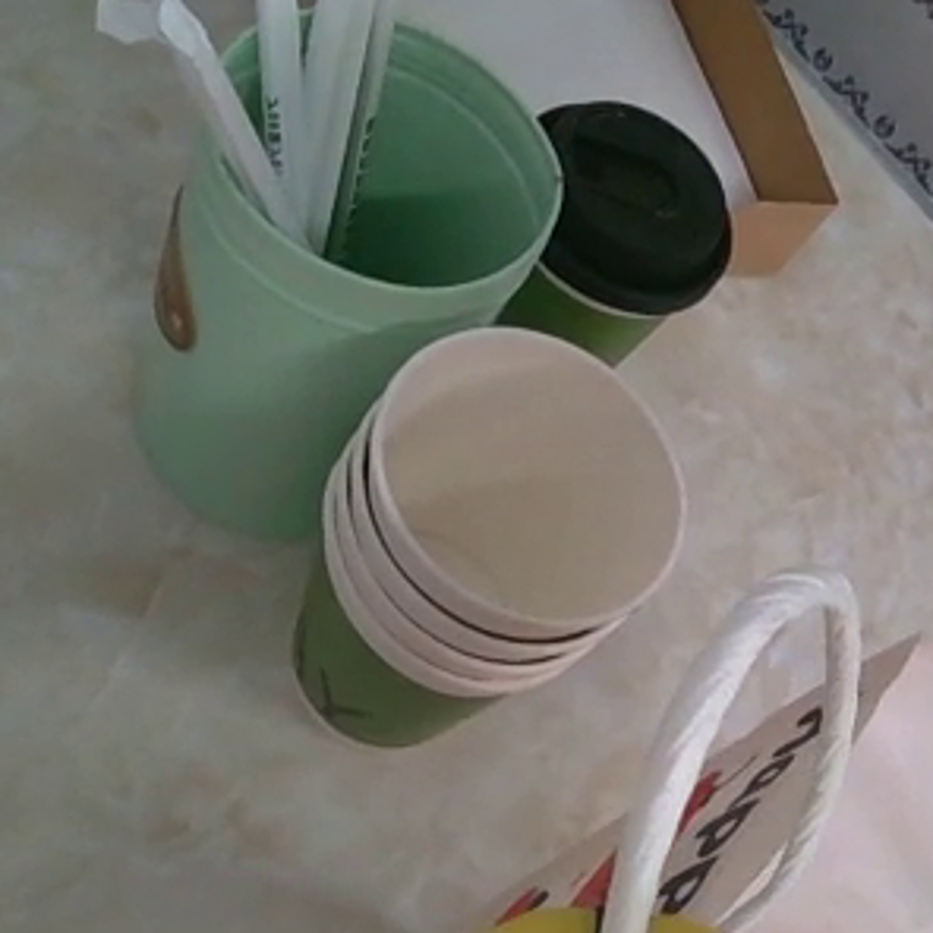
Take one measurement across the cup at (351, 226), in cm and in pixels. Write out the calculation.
True span ≈ 17.8 cm
Opposite edges: (154, 464), (484, 66)
Span in pixels = √((484 − 154)² + (464 − 66)²) = 517 px
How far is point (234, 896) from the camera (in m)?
0.397
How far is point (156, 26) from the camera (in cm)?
28.3
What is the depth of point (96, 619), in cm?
41.7
